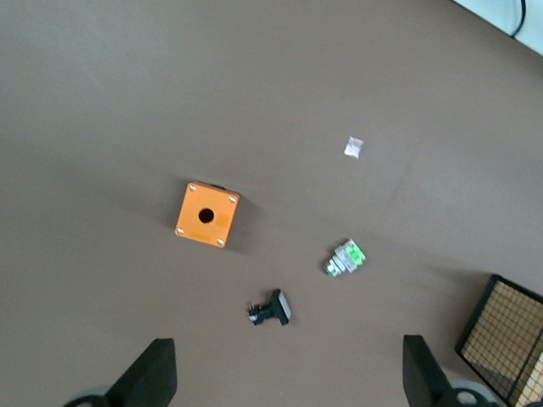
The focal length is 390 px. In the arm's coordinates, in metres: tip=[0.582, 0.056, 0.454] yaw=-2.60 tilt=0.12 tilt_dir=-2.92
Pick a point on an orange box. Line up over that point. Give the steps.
Orange box: pixel (208, 215)
Spot straight below the gripper: (277, 203)
Error right in the picture ≈ -0.099 m
Error up in the picture ≈ -0.007 m
Picture right, in the arm's axes = (cos(yaw), sin(yaw)) = (cos(-2.60), sin(-2.60)) = (-0.857, -0.516)
Picture up, in the arm's axes = (-sin(yaw), cos(yaw)) = (0.516, -0.857)
Move = error right × picture right + error up × picture up = -0.099 × (-0.857, -0.516) + (-0.007) × (0.516, -0.857) = (0.081, 0.057) m
Target = tip + move = (0.582, 0.056) + (0.081, 0.057) = (0.663, 0.113) m
Distance to move = √(0.081² + 0.057²) = 0.099 m
Lined up before moving (within 0.02 m)? 0.099 ≥ 0.02, so no
